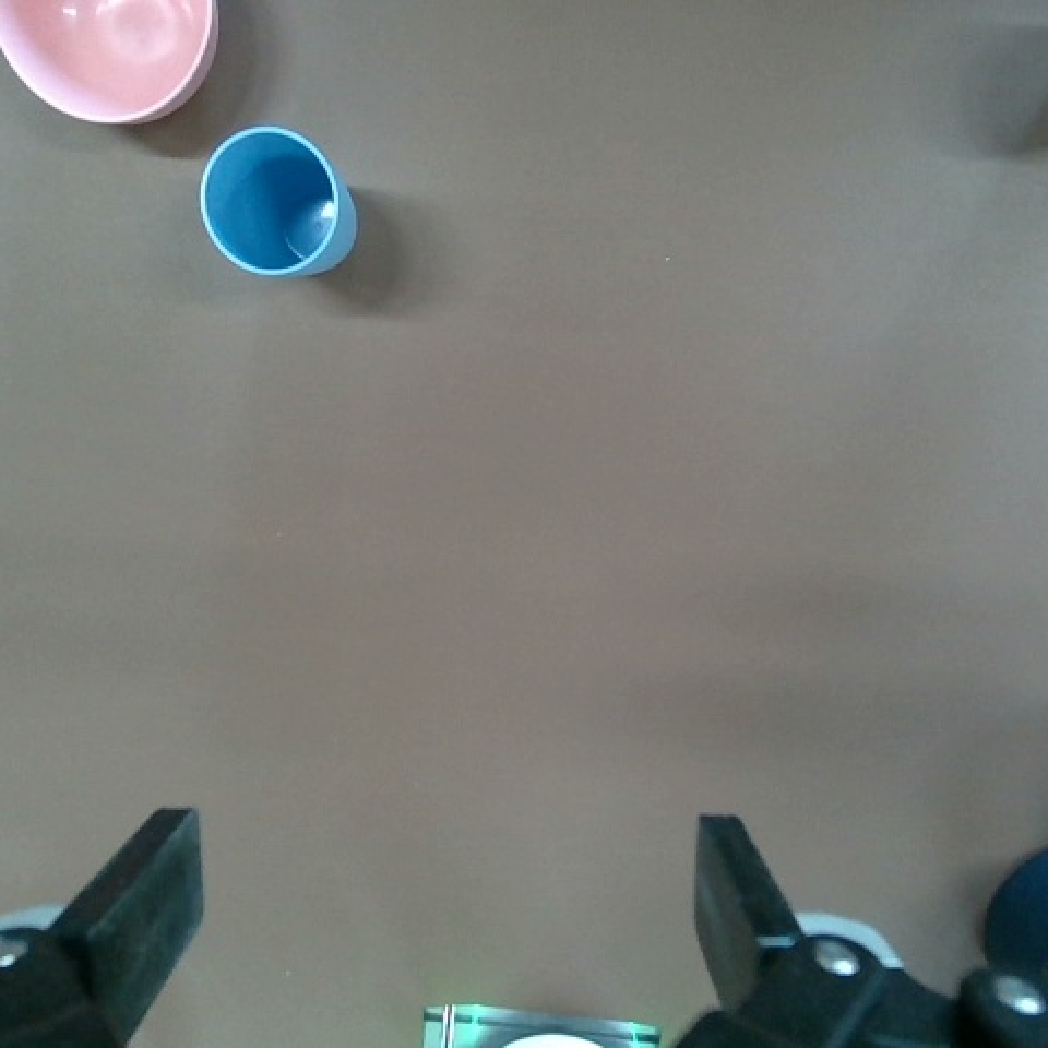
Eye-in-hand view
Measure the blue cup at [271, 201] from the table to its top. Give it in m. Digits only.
0.099

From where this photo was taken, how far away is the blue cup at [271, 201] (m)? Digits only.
0.547

